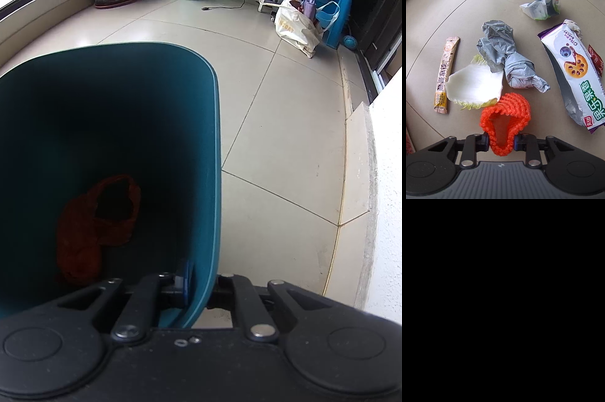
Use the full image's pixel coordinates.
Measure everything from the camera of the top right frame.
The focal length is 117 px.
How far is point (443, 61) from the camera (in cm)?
18.1
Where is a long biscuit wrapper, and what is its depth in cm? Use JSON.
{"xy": [577, 75], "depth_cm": 13.4}
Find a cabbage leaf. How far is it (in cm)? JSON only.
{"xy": [474, 87], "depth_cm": 16.2}
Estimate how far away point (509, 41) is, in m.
0.142
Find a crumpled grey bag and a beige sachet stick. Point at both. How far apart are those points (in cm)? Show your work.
Crumpled grey bag: at (506, 61), depth ≈ 15.0 cm
Beige sachet stick: at (445, 72), depth ≈ 18.0 cm
Gap across the image ≈ 10.2 cm
Depth gap = 18.0 - 15.0 = 3.0 cm
Distance = √(gap across the image² + depth gap²) = √(10.2² + 3.0²) = 10.6 cm
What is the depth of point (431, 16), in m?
0.187
